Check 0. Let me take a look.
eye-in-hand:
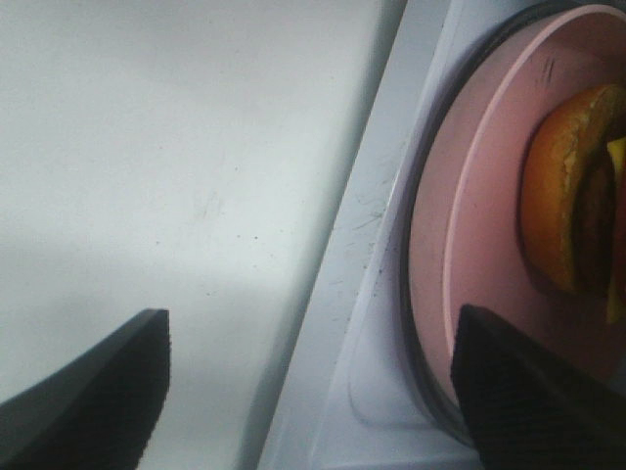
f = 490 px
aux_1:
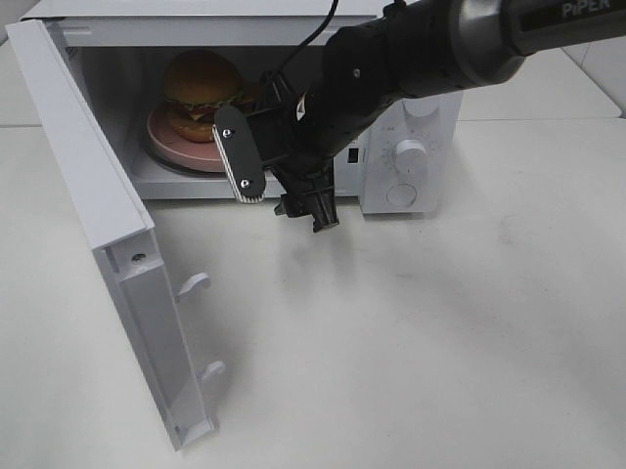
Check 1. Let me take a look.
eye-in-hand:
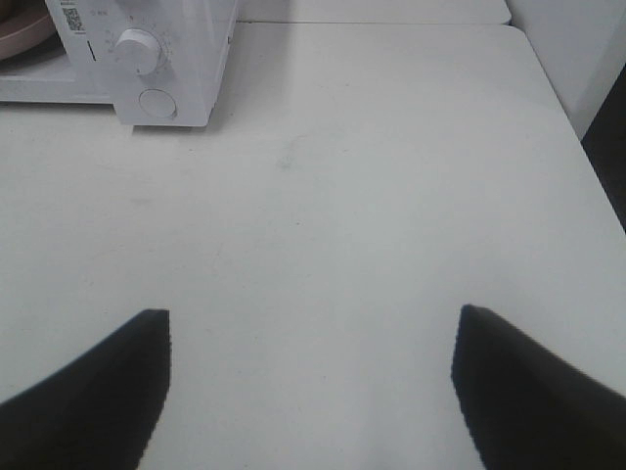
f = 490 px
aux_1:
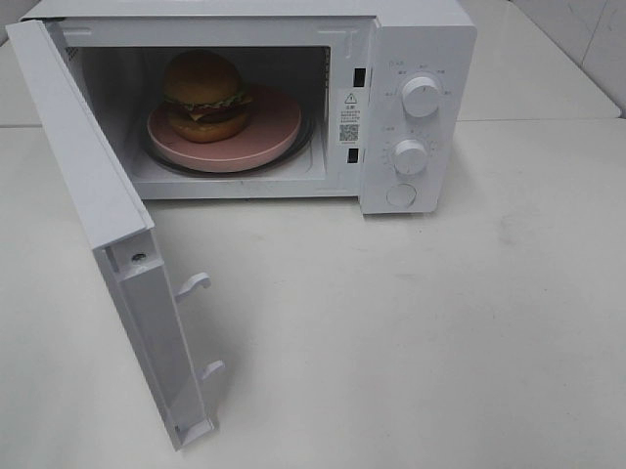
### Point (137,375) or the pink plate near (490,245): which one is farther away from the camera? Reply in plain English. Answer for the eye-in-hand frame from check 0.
The pink plate near (490,245) sits farther back.

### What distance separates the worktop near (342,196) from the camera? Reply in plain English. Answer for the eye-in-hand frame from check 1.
480 mm, roughly.

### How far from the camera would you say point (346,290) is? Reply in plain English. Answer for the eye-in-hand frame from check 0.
It's about 196 mm away.

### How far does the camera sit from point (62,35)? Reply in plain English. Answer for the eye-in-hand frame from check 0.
Close to 165 mm.

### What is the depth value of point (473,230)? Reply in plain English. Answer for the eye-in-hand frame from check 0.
Depth: 226 mm.

